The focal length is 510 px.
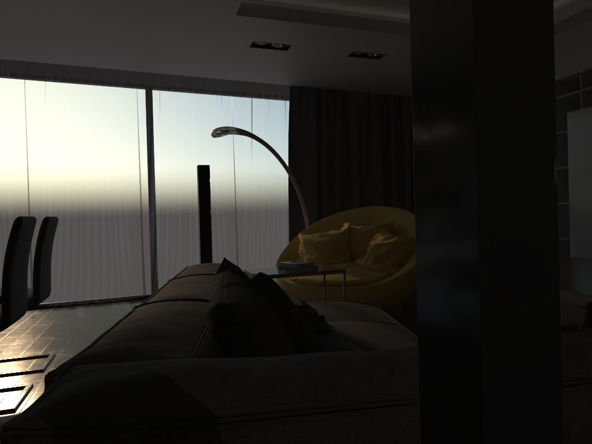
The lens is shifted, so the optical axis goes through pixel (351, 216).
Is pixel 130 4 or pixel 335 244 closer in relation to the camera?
pixel 130 4

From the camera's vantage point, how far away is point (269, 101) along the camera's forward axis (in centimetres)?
659

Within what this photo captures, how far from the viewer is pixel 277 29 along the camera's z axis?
4292 millimetres

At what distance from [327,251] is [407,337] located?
2.74 metres

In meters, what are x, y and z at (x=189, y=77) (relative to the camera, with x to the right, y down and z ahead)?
(-1.95, -1.68, 6.12)

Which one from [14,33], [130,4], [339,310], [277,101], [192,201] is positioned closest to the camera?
[339,310]

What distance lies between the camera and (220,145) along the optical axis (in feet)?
20.7

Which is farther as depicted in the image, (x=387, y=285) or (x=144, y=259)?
(x=144, y=259)

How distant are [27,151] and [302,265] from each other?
3.78 m

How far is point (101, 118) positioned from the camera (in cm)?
572

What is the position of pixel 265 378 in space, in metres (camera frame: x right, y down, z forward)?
(-0.13, 0.25, 0.78)

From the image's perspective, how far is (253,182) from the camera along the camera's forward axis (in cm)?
649

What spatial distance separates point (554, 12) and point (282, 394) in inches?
176

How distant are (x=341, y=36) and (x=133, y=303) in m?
3.62

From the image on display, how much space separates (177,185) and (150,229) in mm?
601

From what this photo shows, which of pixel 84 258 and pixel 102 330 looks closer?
pixel 102 330

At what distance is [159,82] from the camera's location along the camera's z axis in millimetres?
5940

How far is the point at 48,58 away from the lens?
4.91 meters

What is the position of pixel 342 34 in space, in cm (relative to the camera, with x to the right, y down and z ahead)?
(-8, -159, 446)

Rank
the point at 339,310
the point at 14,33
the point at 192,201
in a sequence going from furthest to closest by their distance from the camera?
the point at 192,201 → the point at 14,33 → the point at 339,310

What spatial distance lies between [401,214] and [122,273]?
3255mm

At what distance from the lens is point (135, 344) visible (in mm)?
1040

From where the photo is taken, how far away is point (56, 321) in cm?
474
